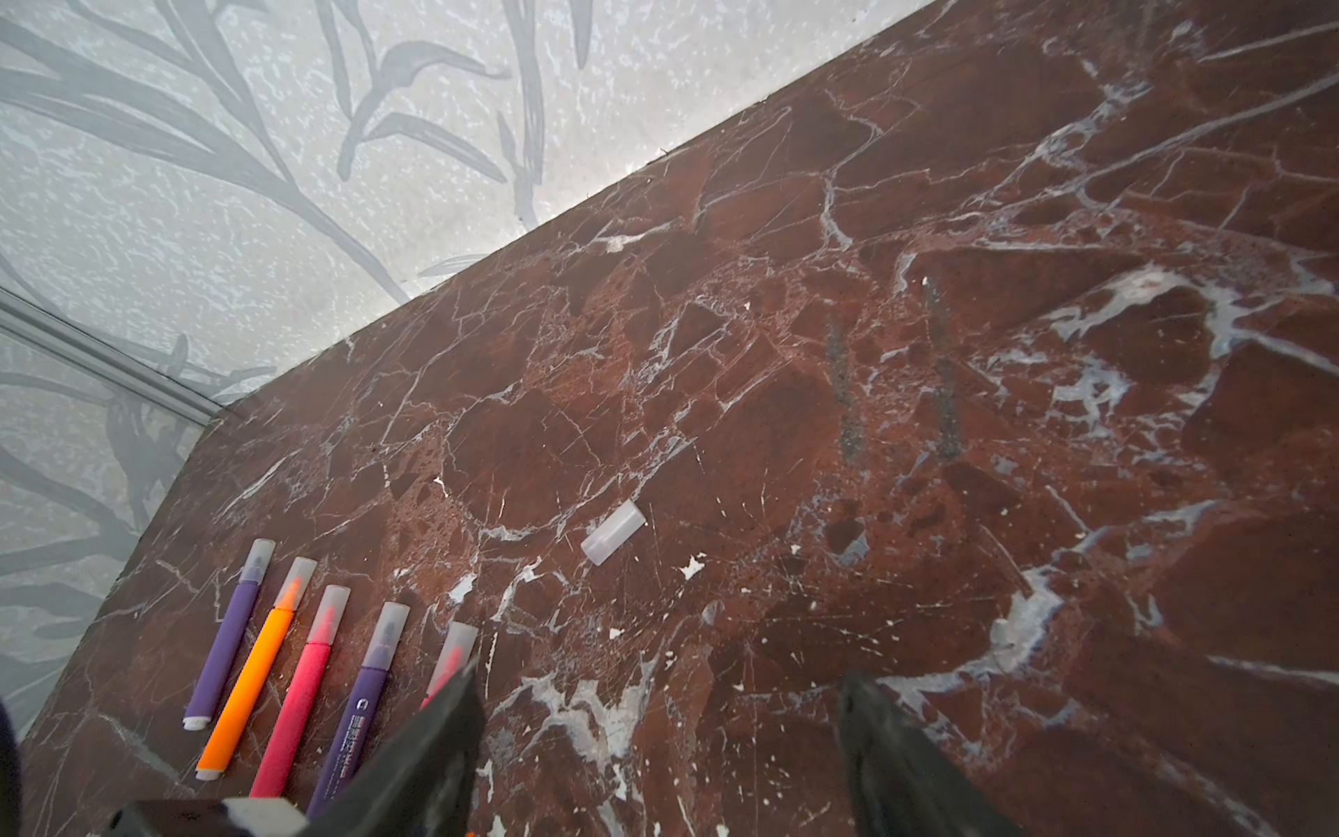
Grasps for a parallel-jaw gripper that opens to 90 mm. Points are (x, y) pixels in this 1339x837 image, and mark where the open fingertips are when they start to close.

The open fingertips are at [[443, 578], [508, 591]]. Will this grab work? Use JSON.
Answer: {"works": false, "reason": "misses"}

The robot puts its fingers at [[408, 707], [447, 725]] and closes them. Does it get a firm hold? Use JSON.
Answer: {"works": false, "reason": "misses"}

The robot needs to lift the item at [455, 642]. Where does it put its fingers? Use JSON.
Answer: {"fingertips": [[457, 613], [463, 693]]}

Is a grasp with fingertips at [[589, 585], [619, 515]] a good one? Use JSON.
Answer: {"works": false, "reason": "finger_hits_object"}

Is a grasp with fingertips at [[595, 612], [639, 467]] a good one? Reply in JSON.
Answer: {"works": true}

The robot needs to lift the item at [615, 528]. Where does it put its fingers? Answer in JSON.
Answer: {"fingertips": [[603, 515], [636, 557]]}

